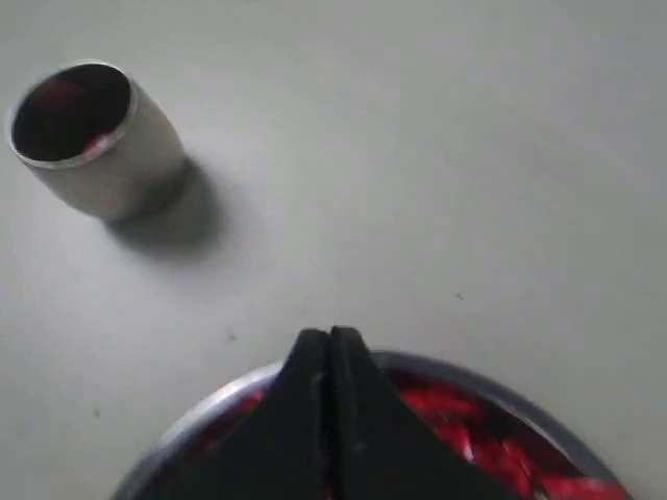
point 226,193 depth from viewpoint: 32 centimeters
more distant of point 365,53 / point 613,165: point 365,53
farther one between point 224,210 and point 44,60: point 44,60
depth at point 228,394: 23 centimeters
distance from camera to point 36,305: 30 centimeters
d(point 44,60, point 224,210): 20 centimeters
